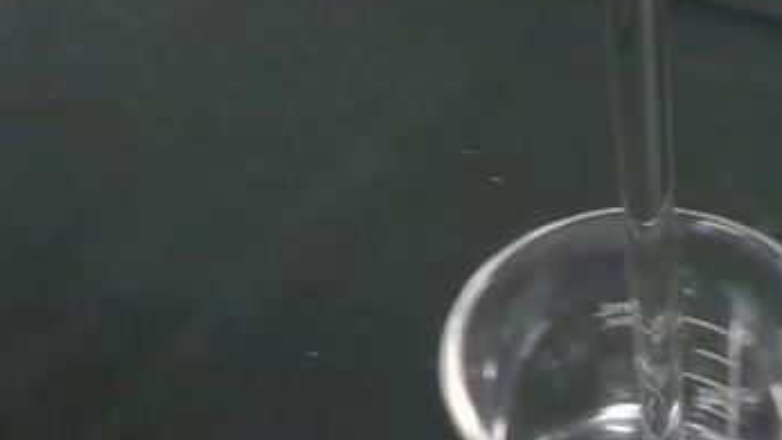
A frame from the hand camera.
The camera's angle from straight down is 46°.
